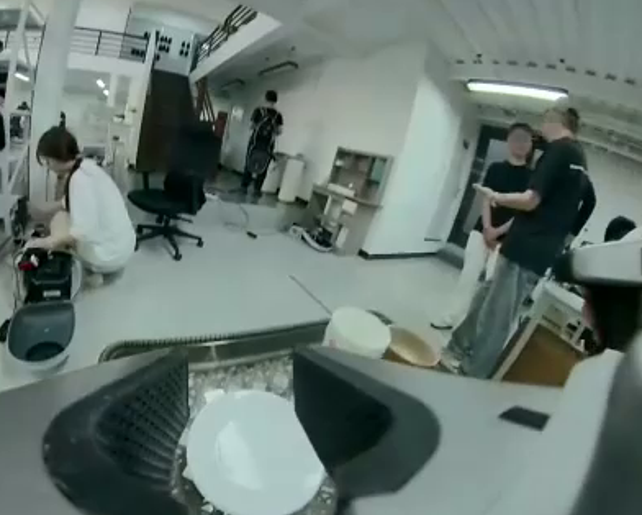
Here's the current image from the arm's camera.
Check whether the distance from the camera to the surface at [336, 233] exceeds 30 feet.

no

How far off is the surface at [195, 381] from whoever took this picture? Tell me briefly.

The camera is 1.0 feet from the surface at [195, 381].

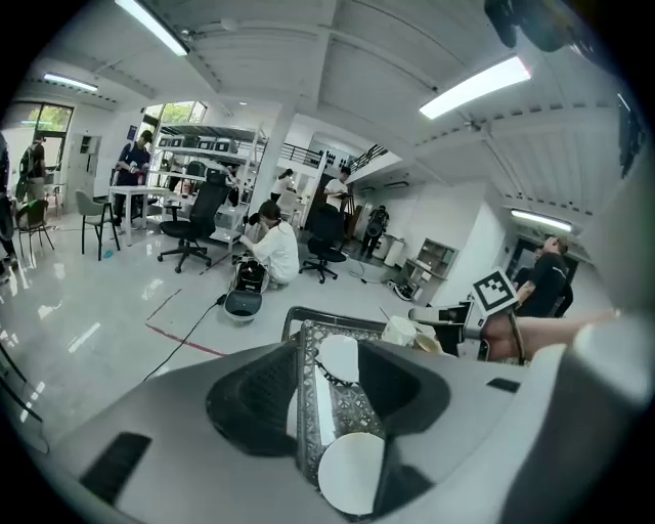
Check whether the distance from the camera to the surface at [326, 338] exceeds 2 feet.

no

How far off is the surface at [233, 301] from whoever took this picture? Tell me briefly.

The camera is 4.2 feet from the surface at [233, 301].

